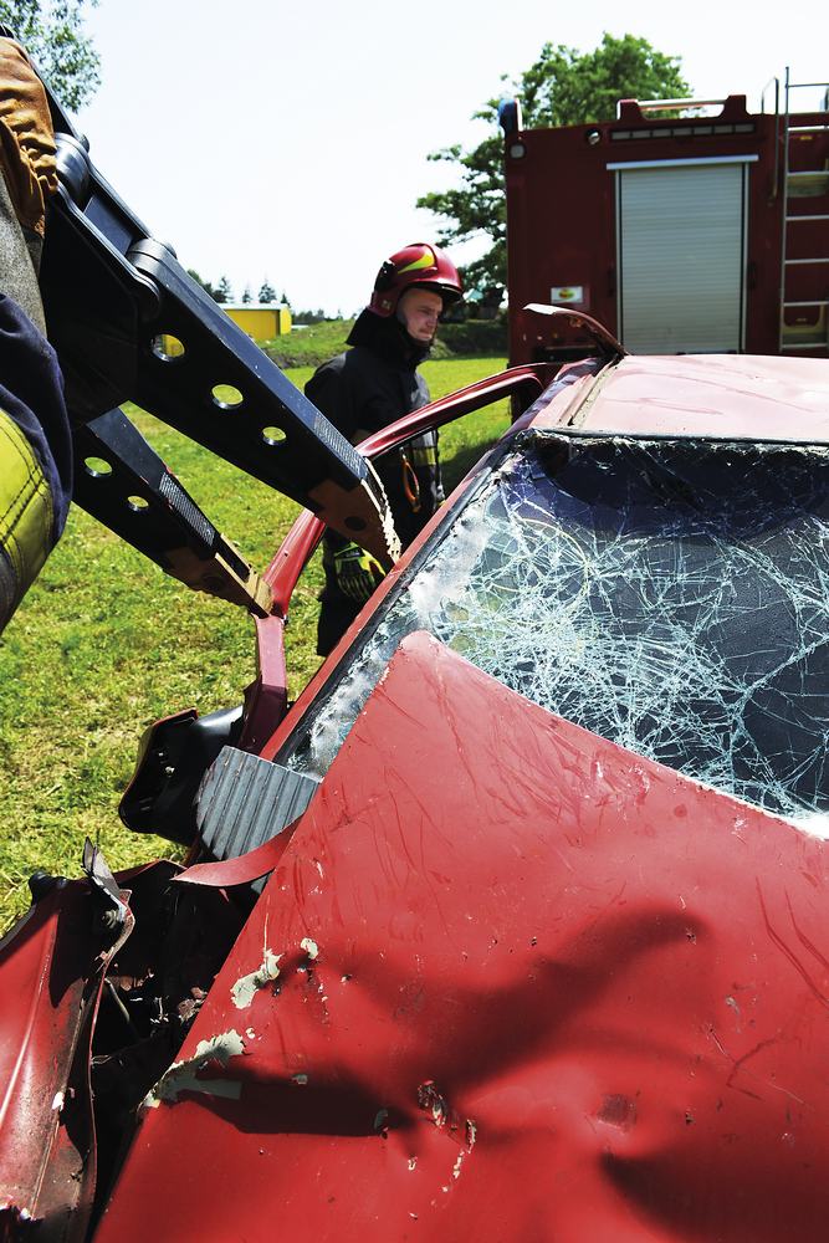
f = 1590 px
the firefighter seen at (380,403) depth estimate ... 4.9 meters
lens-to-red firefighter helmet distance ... 4.9 meters
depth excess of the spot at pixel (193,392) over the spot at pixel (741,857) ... 0.5 meters
